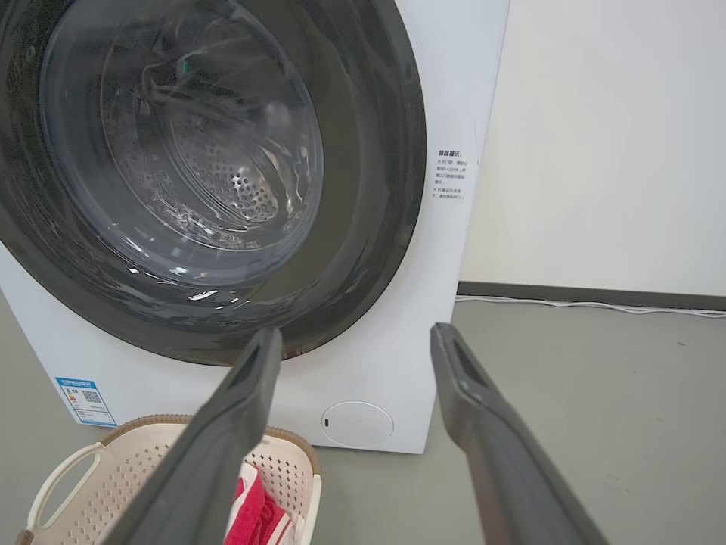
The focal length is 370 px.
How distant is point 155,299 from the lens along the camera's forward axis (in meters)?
0.440

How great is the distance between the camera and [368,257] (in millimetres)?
347

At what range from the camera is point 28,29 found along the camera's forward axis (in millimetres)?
306

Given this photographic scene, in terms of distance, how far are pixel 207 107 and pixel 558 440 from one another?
676 mm

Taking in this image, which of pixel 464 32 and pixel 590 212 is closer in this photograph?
pixel 464 32

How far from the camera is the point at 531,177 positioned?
76.2cm

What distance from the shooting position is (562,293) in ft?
2.984

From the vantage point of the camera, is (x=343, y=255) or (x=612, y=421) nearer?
(x=343, y=255)

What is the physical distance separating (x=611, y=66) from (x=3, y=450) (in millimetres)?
1239

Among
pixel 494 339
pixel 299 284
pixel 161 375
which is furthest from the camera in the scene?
pixel 494 339

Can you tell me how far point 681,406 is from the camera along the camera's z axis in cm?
64.0

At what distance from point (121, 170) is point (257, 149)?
16.5cm

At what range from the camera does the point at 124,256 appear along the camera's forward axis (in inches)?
16.98

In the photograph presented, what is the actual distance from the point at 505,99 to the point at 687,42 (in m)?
0.300

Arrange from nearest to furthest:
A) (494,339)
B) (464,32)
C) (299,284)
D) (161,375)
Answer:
(464,32) → (299,284) → (161,375) → (494,339)

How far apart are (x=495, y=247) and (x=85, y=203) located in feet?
2.521

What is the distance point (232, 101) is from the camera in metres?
0.358

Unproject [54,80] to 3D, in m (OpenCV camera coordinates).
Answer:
(-0.303, -0.189, 0.343)

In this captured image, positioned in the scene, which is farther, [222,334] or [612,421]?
[612,421]

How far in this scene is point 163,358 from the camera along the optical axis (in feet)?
1.651

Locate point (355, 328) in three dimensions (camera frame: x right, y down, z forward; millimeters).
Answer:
(-9, 67, 447)

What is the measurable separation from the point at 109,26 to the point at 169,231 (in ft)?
0.688

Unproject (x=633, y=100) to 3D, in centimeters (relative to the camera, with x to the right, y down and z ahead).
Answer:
(48.6, -31.0, 66.9)
